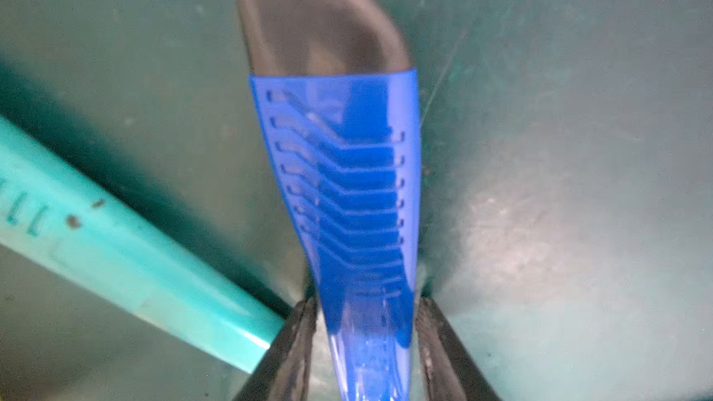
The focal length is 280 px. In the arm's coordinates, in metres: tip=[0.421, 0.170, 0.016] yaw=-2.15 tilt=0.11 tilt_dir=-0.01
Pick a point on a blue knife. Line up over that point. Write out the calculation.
Blue knife: at (341, 182)
Spot straight below the gripper: (367, 324)
Gap right in the image ≈ -0.007 m
Gap up in the image ≈ 0.054 m
Image right, in the arm's axes = (cos(yaw), sin(yaw)) = (cos(-2.15), sin(-2.15)) = (-0.547, -0.837)
Image up, in the arm's axes = (-sin(yaw), cos(yaw)) = (0.837, -0.547)
Move = gap right * image right + gap up * image up = -0.007 * (-0.547, -0.837) + 0.054 * (0.837, -0.547) = (0.049, -0.024) m
New position = tip + move = (0.421, 0.170) + (0.049, -0.024) = (0.470, 0.146) m
Distance to move = sqrt(0.049^2 + (-0.024)^2) = 0.055 m
Lined up before moving (within 0.02 m)? 0.055 >= 0.02, so no
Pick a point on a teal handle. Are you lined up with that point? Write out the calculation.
Teal handle: at (103, 238)
Spot straight below the gripper: (367, 324)
Gap right in the image ≈ -0.071 m
Gap up in the image ≈ 0.037 m
Image right, in the arm's axes = (cos(yaw), sin(yaw)) = (cos(-2.15), sin(-2.15)) = (-0.547, -0.837)
Image up, in the arm's axes = (-sin(yaw), cos(yaw)) = (0.837, -0.547)
Move = gap right * image right + gap up * image up = -0.071 * (-0.547, -0.837) + 0.037 * (0.837, -0.547) = (0.070, 0.039) m
New position = tip + move = (0.421, 0.170) + (0.070, 0.039) = (0.491, 0.209) m
Distance to move = sqrt(0.070^2 + 0.039^2) = 0.080 m
Lined up (within 0.02 m)? 0.080 >= 0.02, so no
